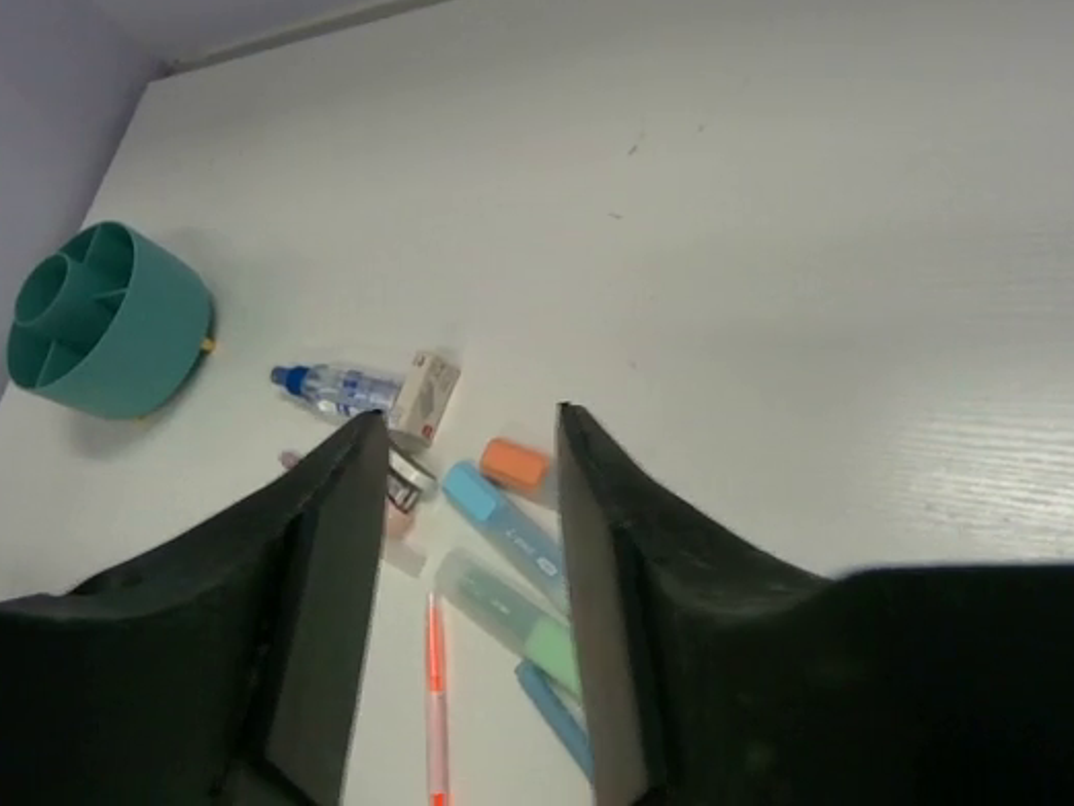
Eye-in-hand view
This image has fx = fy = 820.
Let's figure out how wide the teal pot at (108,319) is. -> 147 mm
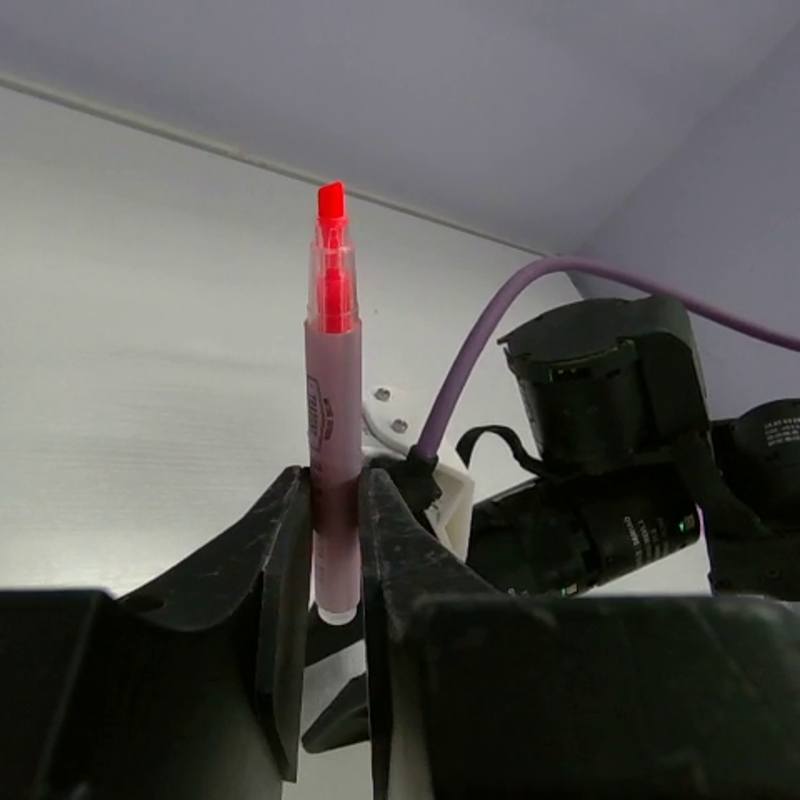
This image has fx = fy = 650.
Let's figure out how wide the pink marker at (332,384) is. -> 11 mm
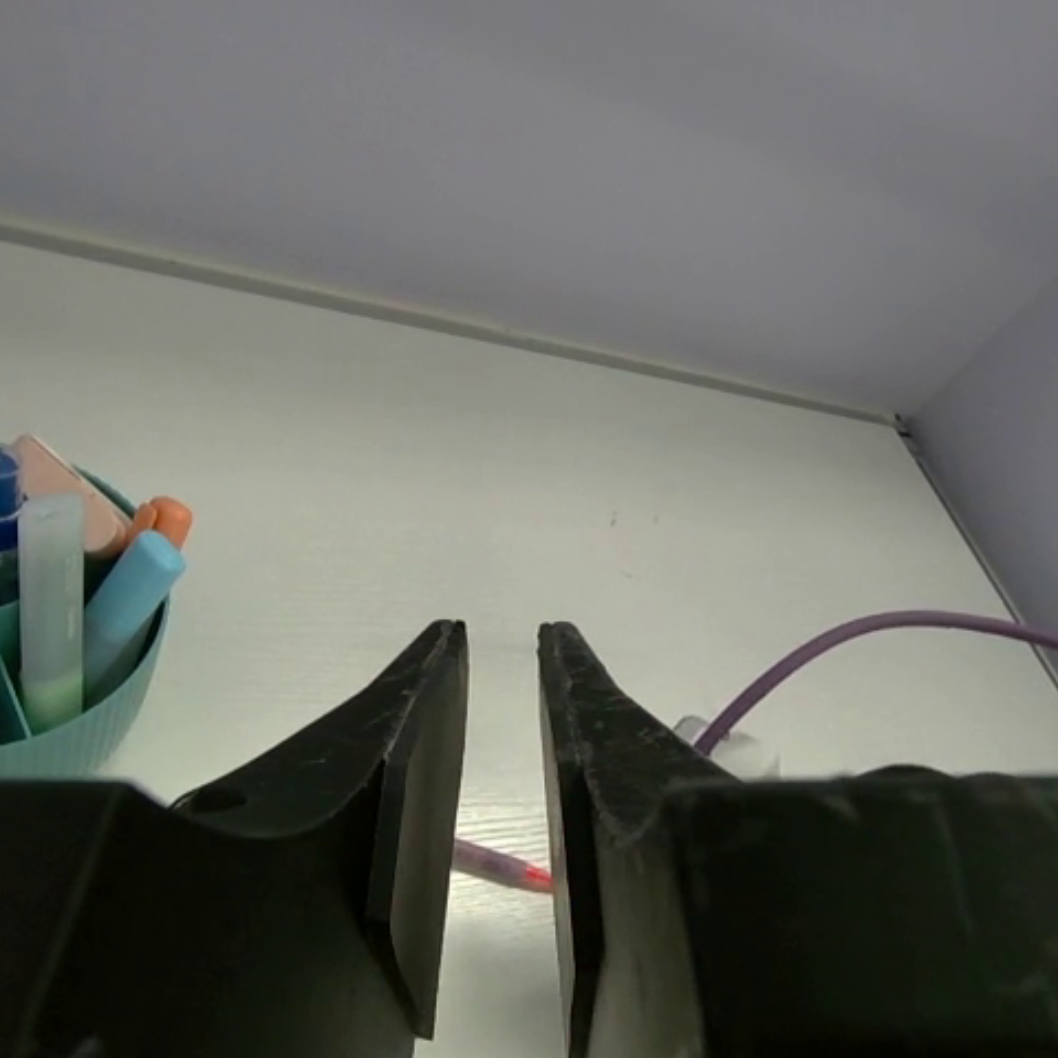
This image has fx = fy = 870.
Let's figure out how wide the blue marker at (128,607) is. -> 24 mm
